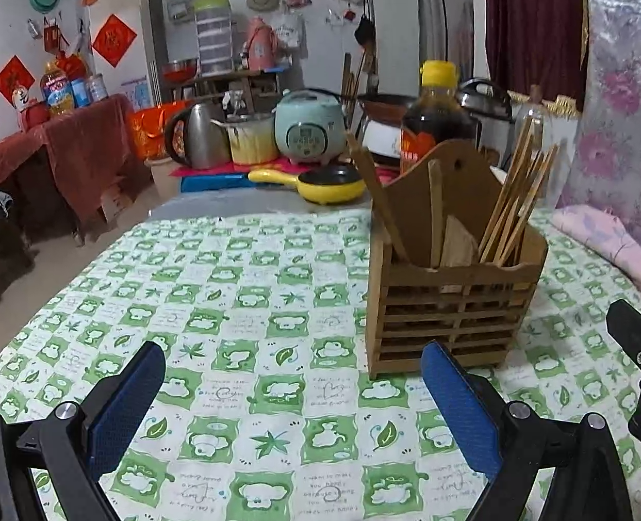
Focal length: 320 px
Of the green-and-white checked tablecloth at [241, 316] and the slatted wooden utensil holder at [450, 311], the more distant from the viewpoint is the green-and-white checked tablecloth.
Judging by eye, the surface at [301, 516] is 163 millimetres from the camera.
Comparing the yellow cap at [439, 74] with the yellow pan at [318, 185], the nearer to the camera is the yellow cap.
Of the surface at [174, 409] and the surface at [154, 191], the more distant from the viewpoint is the surface at [154, 191].
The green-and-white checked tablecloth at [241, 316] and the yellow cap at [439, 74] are 324 millimetres apart.
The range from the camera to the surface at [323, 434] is 225 millimetres.
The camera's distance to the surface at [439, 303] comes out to 232 millimetres.
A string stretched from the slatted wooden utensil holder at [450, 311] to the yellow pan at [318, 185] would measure 470 millimetres.
